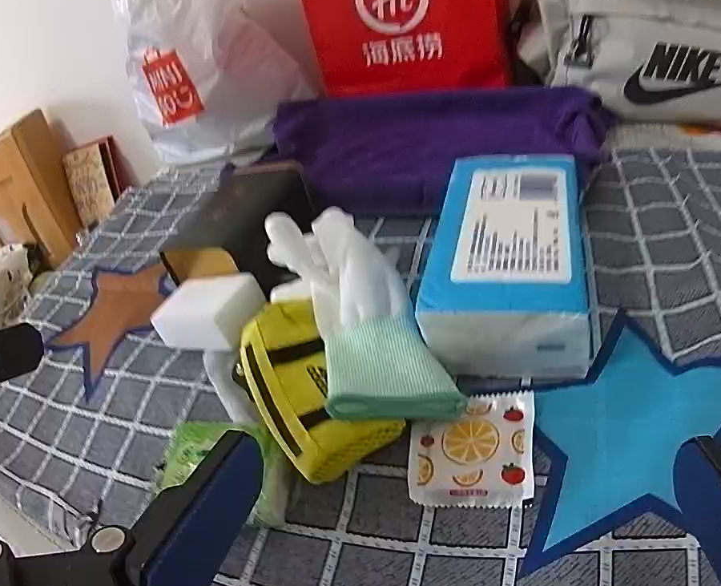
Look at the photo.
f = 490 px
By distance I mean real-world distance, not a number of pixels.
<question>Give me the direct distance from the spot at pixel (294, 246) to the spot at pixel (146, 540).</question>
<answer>237mm</answer>
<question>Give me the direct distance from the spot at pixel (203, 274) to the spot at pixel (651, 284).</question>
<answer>326mm</answer>
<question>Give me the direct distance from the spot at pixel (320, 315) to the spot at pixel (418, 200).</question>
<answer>153mm</answer>
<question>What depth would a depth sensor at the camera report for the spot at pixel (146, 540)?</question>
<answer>72mm</answer>
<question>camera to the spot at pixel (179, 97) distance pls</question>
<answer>556mm</answer>
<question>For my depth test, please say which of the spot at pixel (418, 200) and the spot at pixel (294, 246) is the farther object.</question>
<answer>the spot at pixel (418, 200)</answer>
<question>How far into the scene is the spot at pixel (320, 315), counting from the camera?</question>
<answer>294mm</answer>
